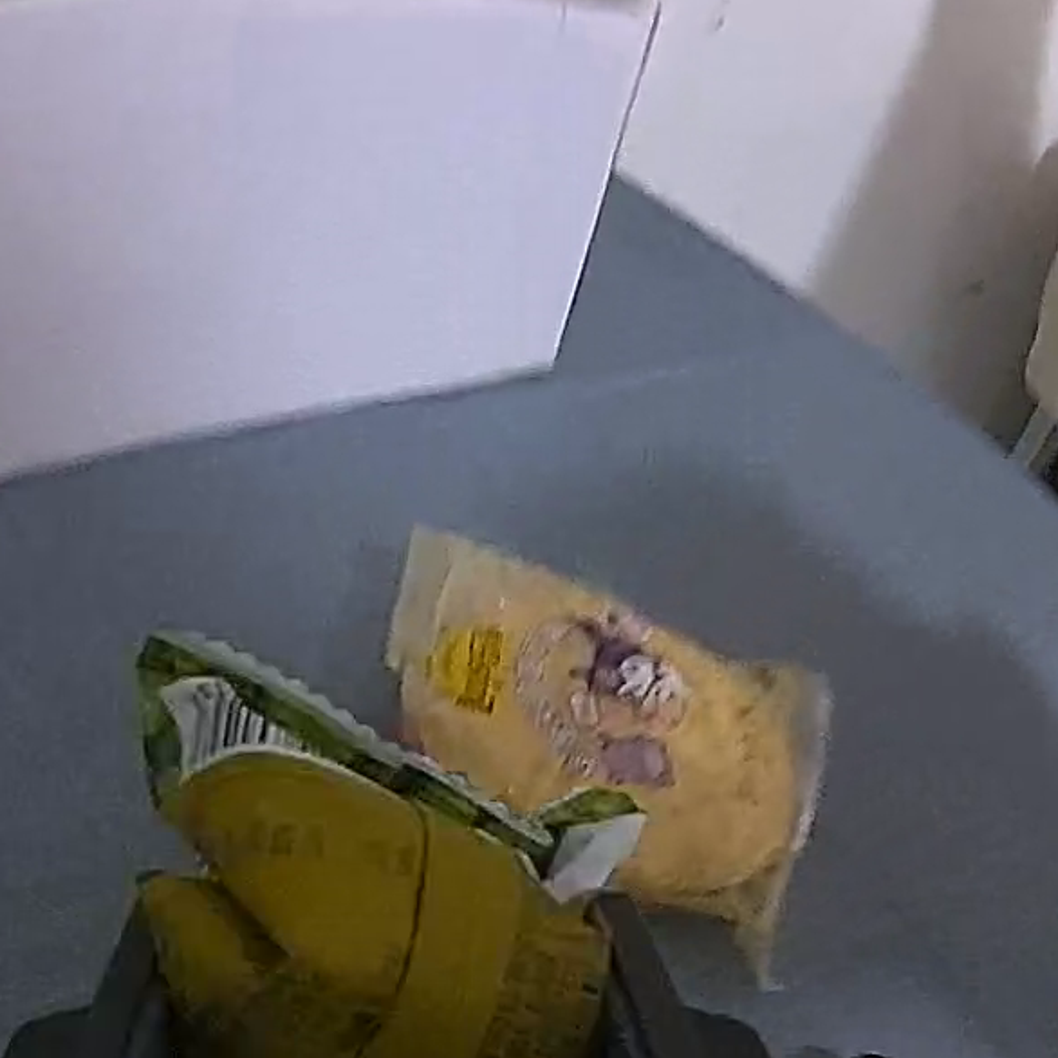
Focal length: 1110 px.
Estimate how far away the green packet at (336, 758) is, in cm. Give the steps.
True span ≈ 5.7 cm
Edges: (139, 712), (640, 829)
Span in the image = √((640 − 139)² + (829 − 712)²) = 514 px
Distance = focal length × true span / span in the image = 1110 × 5.7 / 514 = 12.3 cm
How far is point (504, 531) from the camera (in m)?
0.275
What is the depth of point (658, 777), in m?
0.198
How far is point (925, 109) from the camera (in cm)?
74.9
